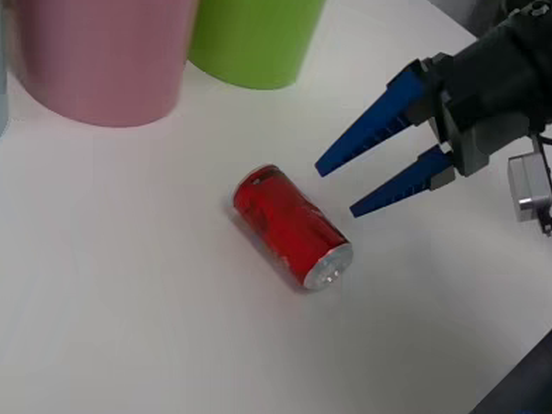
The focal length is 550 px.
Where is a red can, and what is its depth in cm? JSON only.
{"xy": [283, 220], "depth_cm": 45.0}
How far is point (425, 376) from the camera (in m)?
0.453
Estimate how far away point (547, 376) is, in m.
1.651
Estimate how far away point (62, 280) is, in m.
0.400
